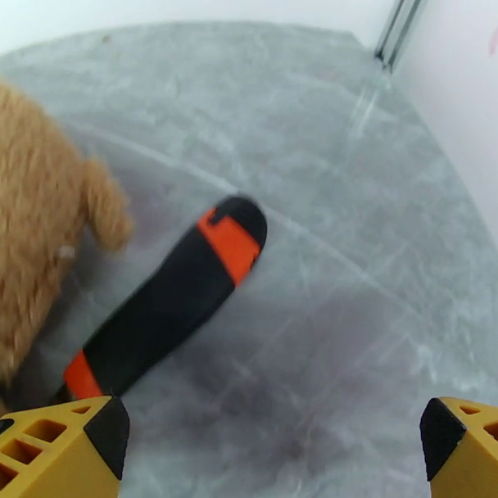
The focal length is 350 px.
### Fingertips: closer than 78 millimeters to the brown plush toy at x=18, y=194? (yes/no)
No.

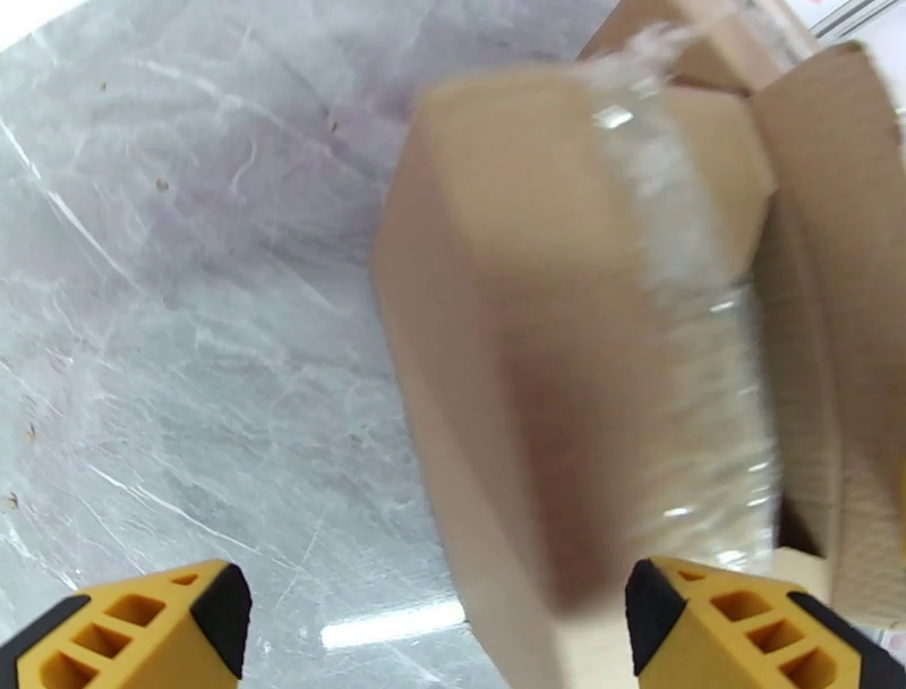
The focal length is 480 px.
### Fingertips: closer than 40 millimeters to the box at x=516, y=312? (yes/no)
No.

